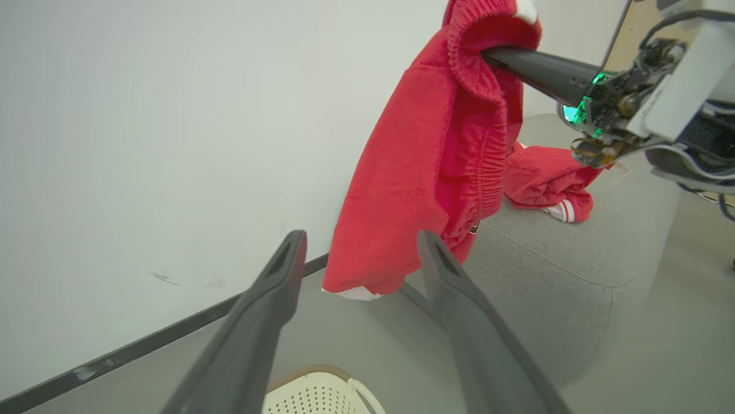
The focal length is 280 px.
How far does the camera sit from the point at (100,33) in centimeters? Tell me briefly.

Close to 32.2 centimetres.

If you measured straight from the point at (424,25) to the point at (239,177) with a ruler, what would you get in centimeters? Tell me briefly.

I'd say 51.1 centimetres.

Please estimate how far the point at (401,341) lies from the point at (401,370). Measure in centimeters. Tell me briefly.

~6.5 centimetres

Between the point at (100,33) and the point at (199,242), what's the distance in centimeters? Tell me briefly.

About 35.9 centimetres, straight-line.

